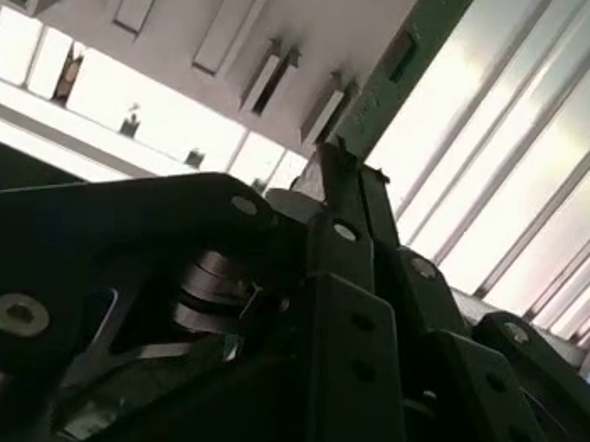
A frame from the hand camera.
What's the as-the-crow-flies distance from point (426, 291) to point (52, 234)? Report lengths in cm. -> Looks like 7 cm.
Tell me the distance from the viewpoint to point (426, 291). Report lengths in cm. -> Somewhere near 12 cm.
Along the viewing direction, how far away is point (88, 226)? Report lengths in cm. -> Approximately 9 cm.
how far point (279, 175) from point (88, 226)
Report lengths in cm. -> Just about 30 cm.
